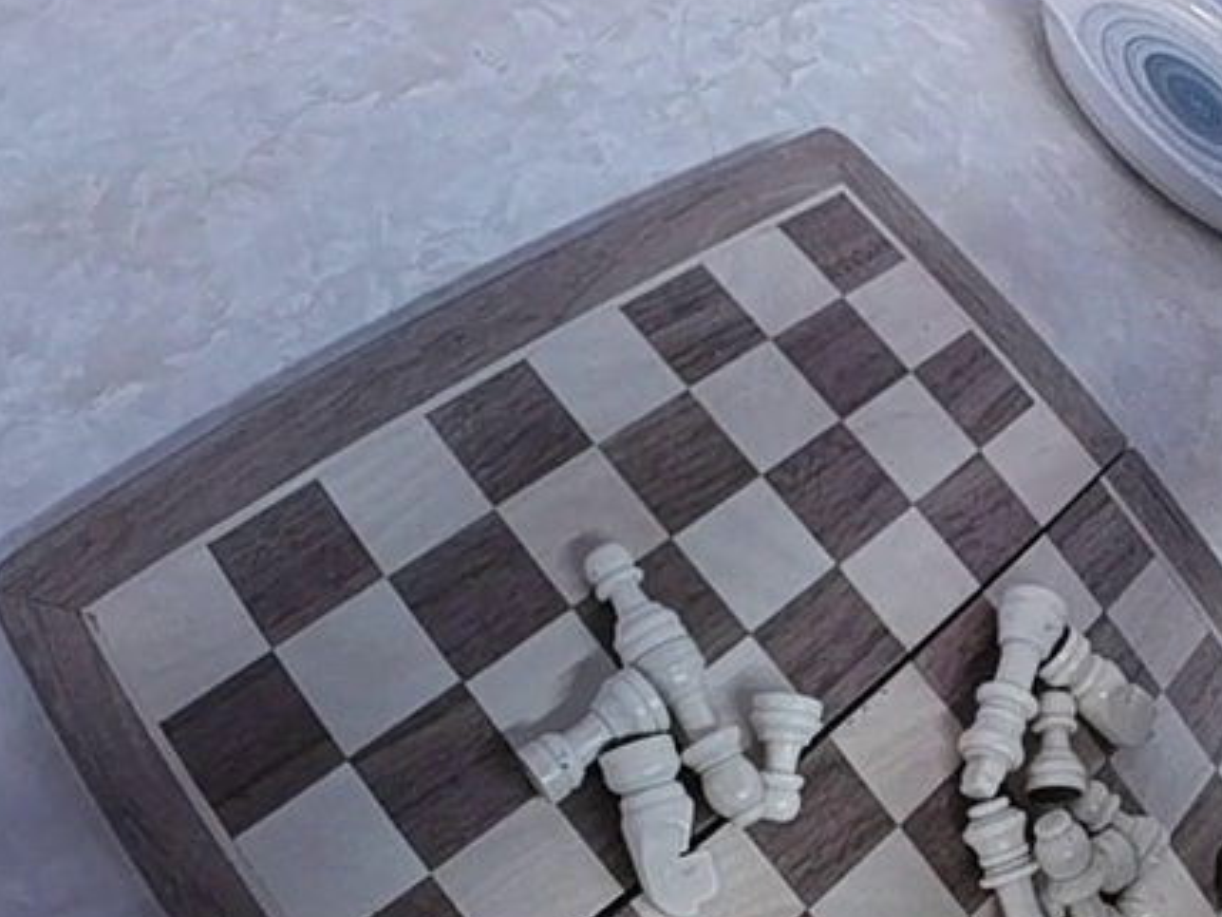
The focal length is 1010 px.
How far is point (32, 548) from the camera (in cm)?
20.8
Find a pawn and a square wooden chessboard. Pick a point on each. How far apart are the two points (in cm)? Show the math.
Pawn: at (787, 719), depth ≈ 21.5 cm
Square wooden chessboard: at (294, 645), depth ≈ 21.3 cm
Difference in the image plane ≈ 10.9 cm
Depth difference = 21.5 − 21.3 = 0.2 cm
Total distance = √(difference in the image plane² + depth difference²) = √(10.9² + 0.2²) = 10.9 cm
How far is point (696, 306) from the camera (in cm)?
26.9
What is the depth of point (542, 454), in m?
0.24
